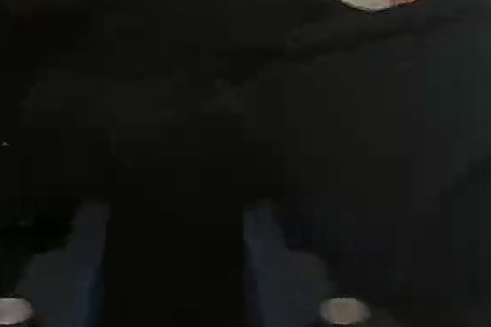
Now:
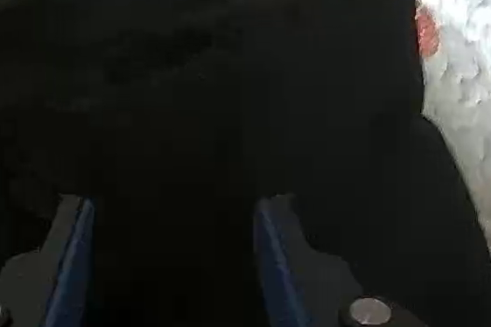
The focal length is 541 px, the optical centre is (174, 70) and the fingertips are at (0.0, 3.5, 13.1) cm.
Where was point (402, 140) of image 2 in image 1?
[484, 192]
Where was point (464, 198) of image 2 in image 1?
out of view
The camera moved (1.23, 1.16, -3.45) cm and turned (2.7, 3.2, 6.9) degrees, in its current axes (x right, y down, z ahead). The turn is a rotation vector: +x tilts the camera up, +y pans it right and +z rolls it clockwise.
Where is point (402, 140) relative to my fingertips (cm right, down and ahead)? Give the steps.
Same point in image 1: (484, 192)
Lens distortion: too large to triangulate
Depth: about 17.7 cm
Right of the camera: about 8.0 cm
Down from the camera: about 2.4 cm
From the fingertips = (right, down, depth) - fingertips = (8.0, 2.4, 17.7) - (0.0, 3.5, 13.1) = (8.0, -1.1, 4.6) cm
Between the fingers? no
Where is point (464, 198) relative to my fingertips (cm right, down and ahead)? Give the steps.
Same point in image 1: out of view, so can't triangulate
Depth: about 17.1 cm
Right of the camera: about 10.4 cm
Down from the camera: about 4.6 cm
From the fingertips = (right, down, depth) - fingertips = (10.4, 4.6, 17.1) - (0.0, 3.5, 13.1) = (10.4, 1.1, 4.0) cm
Between the fingers? no
